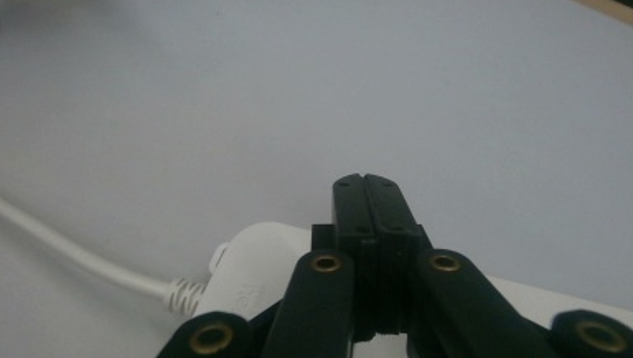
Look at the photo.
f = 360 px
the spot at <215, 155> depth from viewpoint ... 8.2 in.
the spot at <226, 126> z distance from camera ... 8.8 in.
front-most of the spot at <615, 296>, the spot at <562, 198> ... The spot at <615, 296>.
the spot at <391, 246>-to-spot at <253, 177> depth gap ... 4.9 in.
